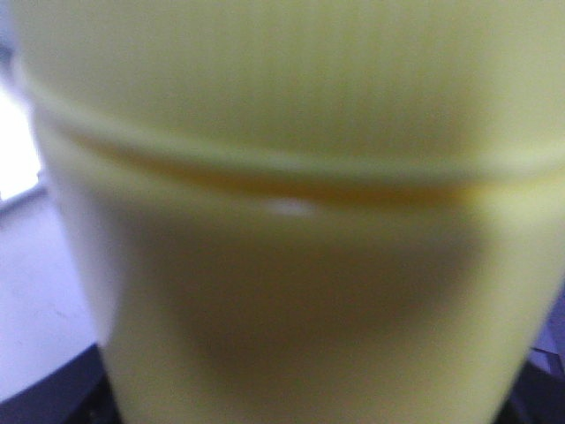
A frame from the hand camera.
Compute the depth of point x=312, y=36 in camera coordinates. No need to be exact. Write numbers in words.
Answer: one hundred forty-nine millimetres
Camera-to-point x=65, y=358 range? No need to be exact. Write numbers in words.
Answer: two hundred twenty-nine millimetres
How far back is point x=68, y=256 relative to point x=243, y=240, as seen by the camera? No need to be exact. Write numbers in words.
Answer: one hundred twenty-five millimetres
Give me the depth of point x=299, y=300. No need to be exact. Write numbers in words.
Answer: eighty-six millimetres
Which of point x=308, y=271 and point x=79, y=125 is at the front, depth-wise?
Answer: point x=308, y=271
